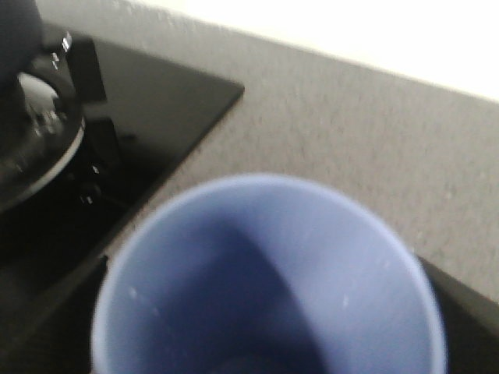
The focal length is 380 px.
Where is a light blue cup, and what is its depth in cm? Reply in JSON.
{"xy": [270, 268], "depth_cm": 11.7}
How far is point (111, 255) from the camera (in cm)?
22.2
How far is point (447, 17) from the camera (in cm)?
33.1
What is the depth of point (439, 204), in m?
0.268
